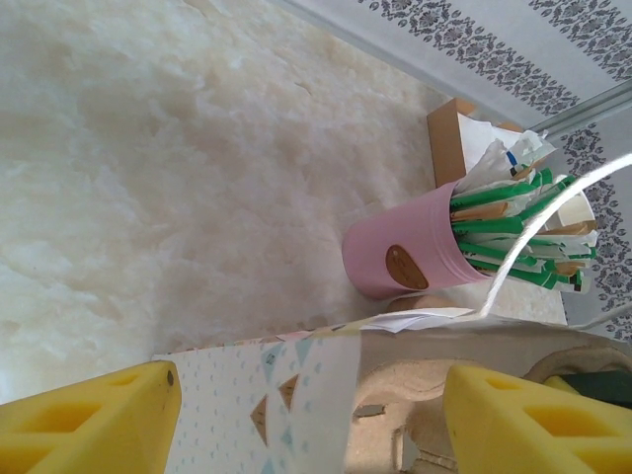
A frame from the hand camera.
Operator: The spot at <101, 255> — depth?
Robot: 32.7 centimeters.
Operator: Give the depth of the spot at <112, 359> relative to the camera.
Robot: 31.2 centimeters.
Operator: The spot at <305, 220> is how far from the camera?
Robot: 45.6 centimeters.
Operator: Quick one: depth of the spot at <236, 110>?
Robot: 44.3 centimeters.
